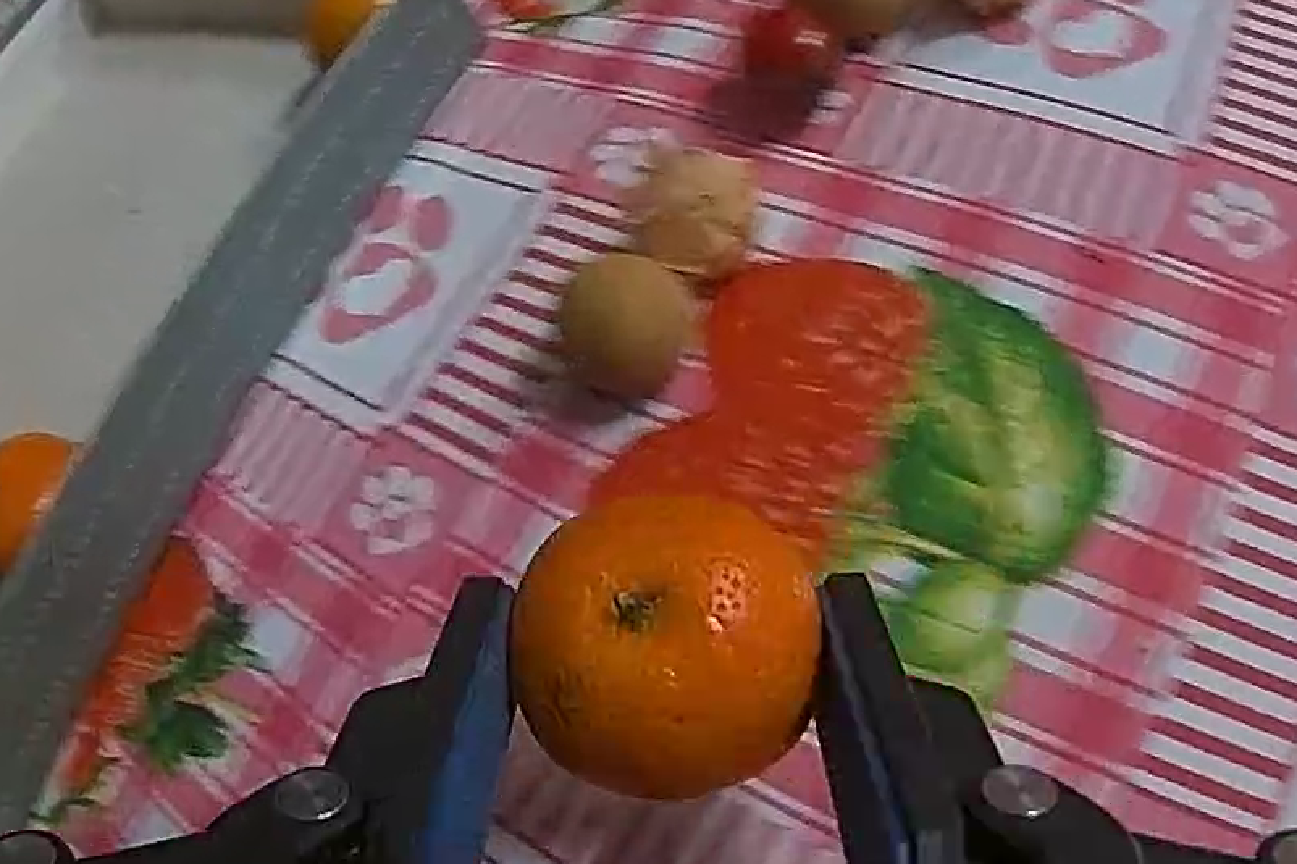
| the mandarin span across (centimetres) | 3.3 |
